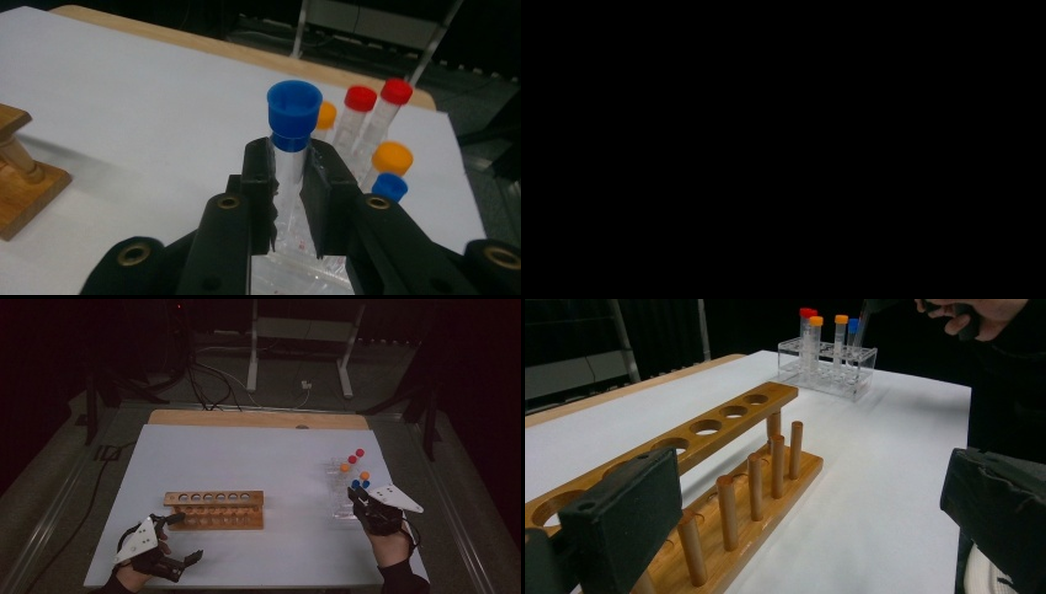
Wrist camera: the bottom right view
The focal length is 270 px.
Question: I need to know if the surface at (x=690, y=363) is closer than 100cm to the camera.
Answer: no

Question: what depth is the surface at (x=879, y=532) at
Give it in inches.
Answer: roughly 8.5in

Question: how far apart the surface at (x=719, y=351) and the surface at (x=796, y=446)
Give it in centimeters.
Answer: roughly 156.1cm

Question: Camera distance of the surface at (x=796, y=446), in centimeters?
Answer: roughly 22.9cm

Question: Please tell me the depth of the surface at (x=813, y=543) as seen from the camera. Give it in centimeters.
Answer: roughly 20.6cm

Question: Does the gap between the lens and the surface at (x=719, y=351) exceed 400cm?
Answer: no

